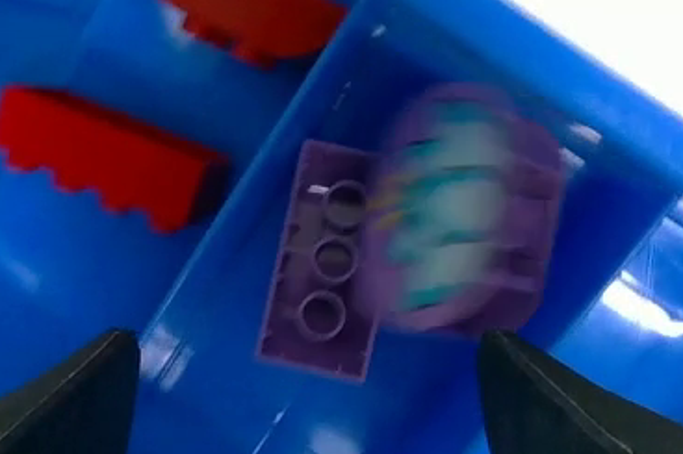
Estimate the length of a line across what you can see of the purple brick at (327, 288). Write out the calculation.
Real size ≈ 6.5 cm
Endpoints: (310, 369), (357, 150)
Size in the image = √((357 - 310)² + (369 - 150)²) = 224 px
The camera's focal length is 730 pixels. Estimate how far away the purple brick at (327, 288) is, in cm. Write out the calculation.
Depth = focal length · real size / size in the image = 730 · 6.5 / 224 = 21.2 cm
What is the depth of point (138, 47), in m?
0.228
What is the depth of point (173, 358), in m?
0.241
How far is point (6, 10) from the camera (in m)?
0.190
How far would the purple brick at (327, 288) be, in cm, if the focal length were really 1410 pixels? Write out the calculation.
Depth = focal length · real size / size in the image = 1410 · 6.5 / 224 = 40.9 cm
